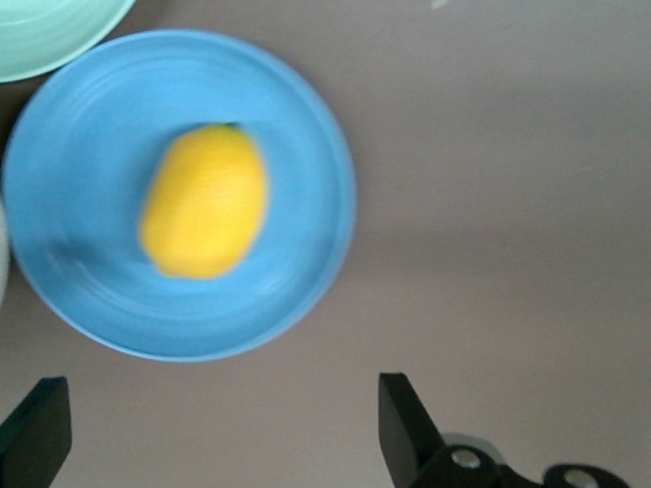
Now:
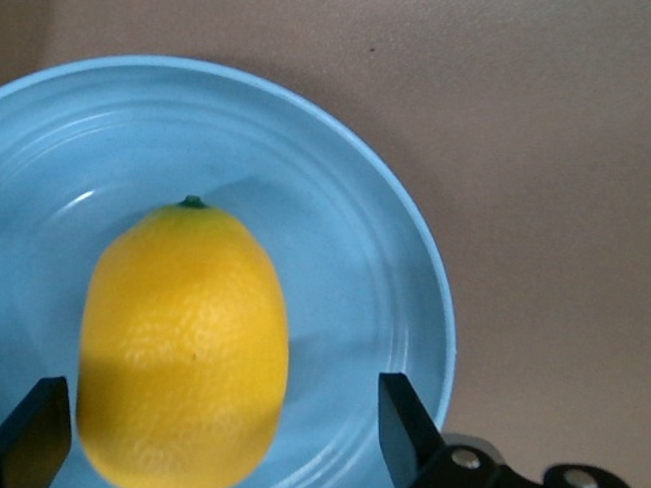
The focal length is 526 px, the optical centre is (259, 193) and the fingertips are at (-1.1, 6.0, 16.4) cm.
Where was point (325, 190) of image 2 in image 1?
[301, 142]
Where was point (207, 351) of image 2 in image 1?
[224, 203]
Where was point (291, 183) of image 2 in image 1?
[284, 133]
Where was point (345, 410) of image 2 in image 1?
[275, 272]
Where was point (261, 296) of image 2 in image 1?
[256, 185]
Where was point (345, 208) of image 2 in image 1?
[310, 155]
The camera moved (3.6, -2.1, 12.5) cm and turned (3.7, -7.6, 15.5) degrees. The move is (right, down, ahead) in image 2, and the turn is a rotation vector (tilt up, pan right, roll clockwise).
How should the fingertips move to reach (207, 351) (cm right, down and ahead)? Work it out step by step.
Same point in image 1: (224, 203)
Lens distortion: small
With the camera's turn undone = (224, 203) rotated by (-3.7, 7.6, -15.5) degrees = (302, 236)
Parallax in y = 236 − 351 = -115 px
Pixels from centre = 236 − 193 = 43 px
Depth = (focal length × move down − pixels from centre × move ahead) / parallax = (526 × (-2.1) − 43 × 12.5) / (-115) = (-1104.6 − 537.5) / (-115) = -1642.1 / (-115) = 14.3 cm
Right of the camera = (x − centre x) × depth / focal length = (207 − 259) × 14.3 / 526 = -1.4 cm
Down from the camera = (y − centre y) × depth / focal length = (351 − 193) × 14.3 / 526 = 4.3 cm
Offset = (right, down, depth) − fingertips = (-1.4, 4.3, 14.3) − (-1.1, 6.0, 16.4) = (-0.3, -1.7, -2.1) cm
Between the fingers? no
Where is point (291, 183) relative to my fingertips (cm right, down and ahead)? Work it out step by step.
Same point in image 1: (284, 133)
Lens distortion: small
With the camera's turn undone = (284, 133) rotated by (-3.7, 7.6, -15.5) degrees = (341, 152)
Parallax in x = 341 − 291 = 50 px
Pixels from centre = 341 − 259 = 82 px
Depth = (focal length × move right − pixels from centre × move ahead) / parallax = (526 × 3.6 − 82 × 12.5) / 50 = (1893.6 − 1025) / 50 = 868.6 / 50 = 17.4 cm
Right of the camera = (x − centre x) × depth / focal length = (291 − 259) × 17.4 / 526 = 1.1 cm
Down from the camera = (y − centre y) × depth / focal length = (183 − 193) × 17.4 / 526 = -0.3 cm
Offset = (right, down, depth) − fingertips = (1.1, -0.3, 17.4) − (-1.1, 6.0, 16.4) = (2.2, -6.3, 1.0) cm
Between the fingers? no
